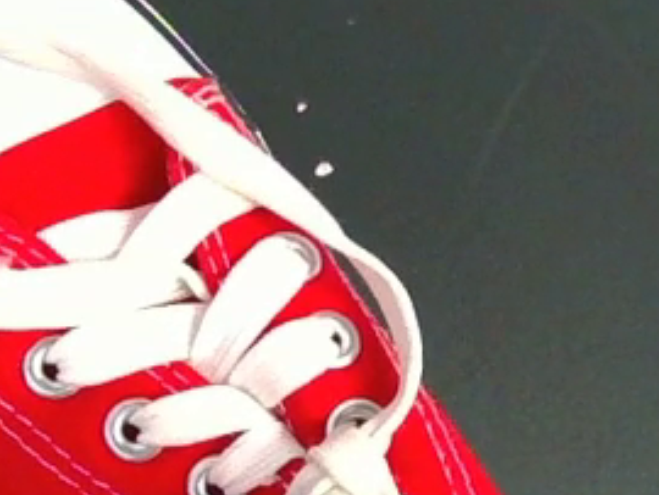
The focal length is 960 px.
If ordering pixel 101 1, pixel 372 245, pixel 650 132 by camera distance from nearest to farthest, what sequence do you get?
pixel 101 1 < pixel 372 245 < pixel 650 132

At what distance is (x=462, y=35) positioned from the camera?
0.860 feet

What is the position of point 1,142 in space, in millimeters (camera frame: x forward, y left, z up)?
(158, 53, 17)

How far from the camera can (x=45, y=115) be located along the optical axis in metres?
0.162

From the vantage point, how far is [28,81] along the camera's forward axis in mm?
164

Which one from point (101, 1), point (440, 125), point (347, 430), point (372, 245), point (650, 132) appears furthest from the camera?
point (650, 132)

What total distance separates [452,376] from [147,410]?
0.087 metres

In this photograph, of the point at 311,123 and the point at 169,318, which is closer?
the point at 169,318

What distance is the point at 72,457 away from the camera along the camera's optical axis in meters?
0.146

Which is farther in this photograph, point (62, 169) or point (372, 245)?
point (372, 245)

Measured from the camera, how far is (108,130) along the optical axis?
0.163 m

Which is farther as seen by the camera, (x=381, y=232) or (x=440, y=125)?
(x=440, y=125)

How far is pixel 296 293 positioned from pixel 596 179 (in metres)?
0.131

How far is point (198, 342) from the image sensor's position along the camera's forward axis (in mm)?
148

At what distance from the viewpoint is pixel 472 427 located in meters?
0.209

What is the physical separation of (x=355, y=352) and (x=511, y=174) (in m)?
0.113

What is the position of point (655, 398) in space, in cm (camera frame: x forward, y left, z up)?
(22.7, -7.9, -3.7)

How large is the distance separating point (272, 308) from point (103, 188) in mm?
37

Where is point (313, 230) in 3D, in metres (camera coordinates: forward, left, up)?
(0.158, 0.003, 0.003)

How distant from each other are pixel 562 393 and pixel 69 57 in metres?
0.130

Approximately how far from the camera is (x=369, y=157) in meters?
0.234

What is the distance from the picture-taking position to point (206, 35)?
0.235 meters

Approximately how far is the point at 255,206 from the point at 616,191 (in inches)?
5.17
